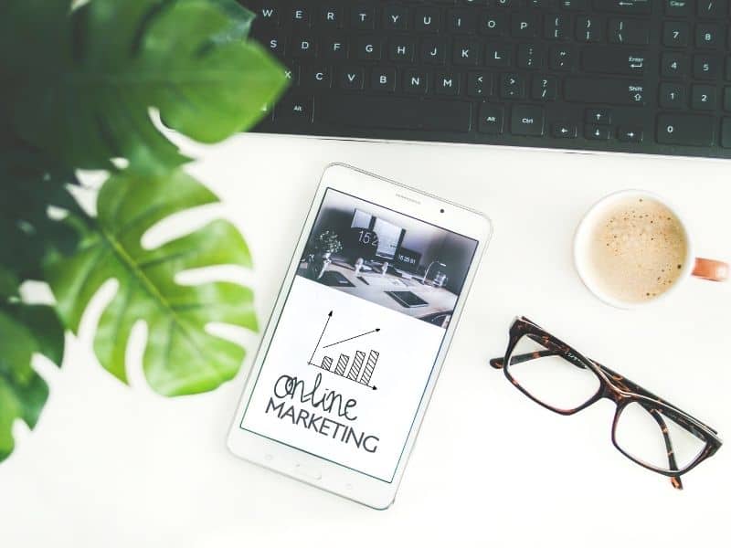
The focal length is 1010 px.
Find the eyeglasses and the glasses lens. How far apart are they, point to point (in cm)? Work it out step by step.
Eyeglasses: at (598, 382), depth ≈ 60.7 cm
Glasses lens: at (551, 375), depth ≈ 61.1 cm
Difference in the image plane ≈ 2.7 cm
Depth difference = 61.1 - 60.7 = 0.4 cm
Straight-line distance = √(difference in the image plane² + depth difference²) = √(2.7² + 0.4²) = 2.7 cm
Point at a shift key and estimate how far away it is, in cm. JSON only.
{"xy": [605, 91], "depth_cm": 58.9}
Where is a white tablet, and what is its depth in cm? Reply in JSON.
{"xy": [357, 334], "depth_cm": 60.6}
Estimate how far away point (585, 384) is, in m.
0.609
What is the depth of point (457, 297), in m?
0.604
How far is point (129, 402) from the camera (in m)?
0.605
